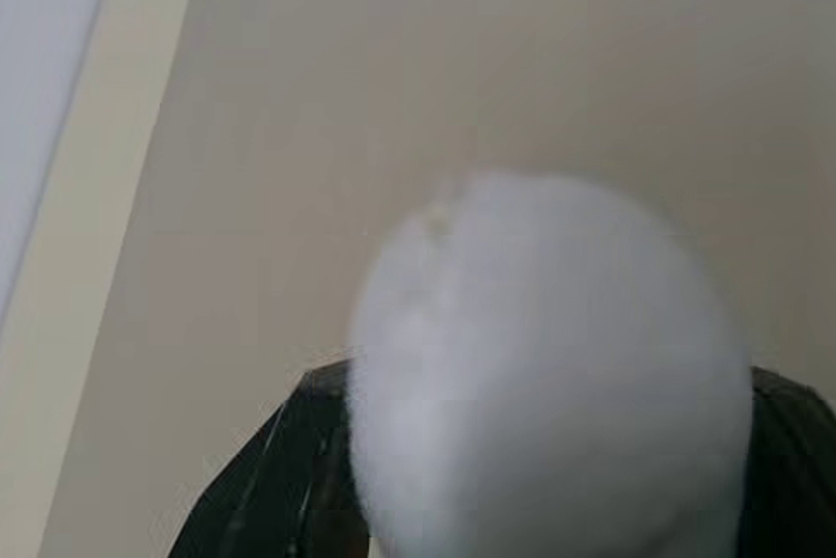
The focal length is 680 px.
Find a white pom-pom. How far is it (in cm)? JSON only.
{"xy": [551, 385], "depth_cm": 6.1}
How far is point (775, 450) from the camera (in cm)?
6.7
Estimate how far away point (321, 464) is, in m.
0.06
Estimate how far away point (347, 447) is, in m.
0.07
